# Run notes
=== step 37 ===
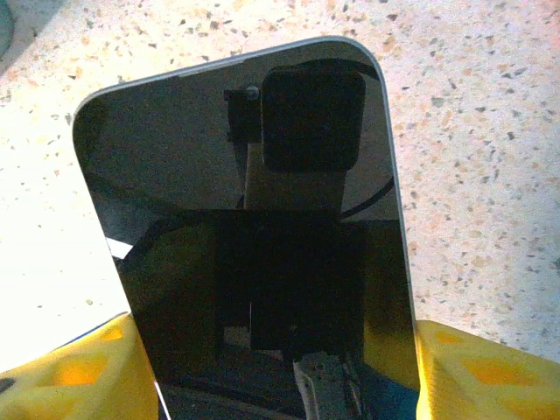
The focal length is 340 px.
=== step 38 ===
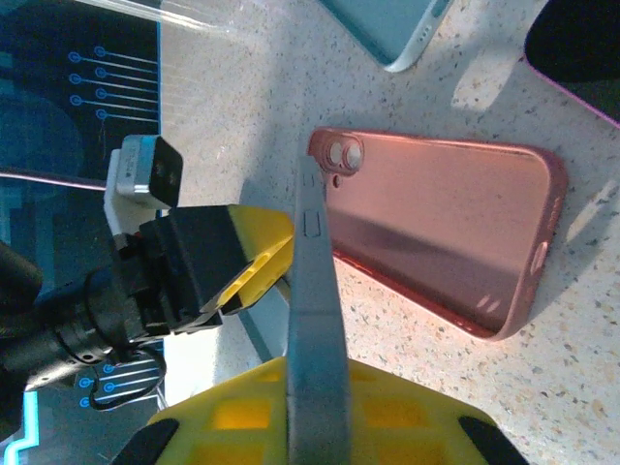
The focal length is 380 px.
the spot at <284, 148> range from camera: 291 mm.
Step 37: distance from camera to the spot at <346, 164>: 76 mm.
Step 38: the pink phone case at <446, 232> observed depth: 168 mm.
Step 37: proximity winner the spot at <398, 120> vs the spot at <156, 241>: The spot at <156, 241>.
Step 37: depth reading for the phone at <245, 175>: 77 mm.
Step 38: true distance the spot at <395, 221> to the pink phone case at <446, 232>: 32 mm.
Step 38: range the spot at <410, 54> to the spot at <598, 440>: 166 mm.
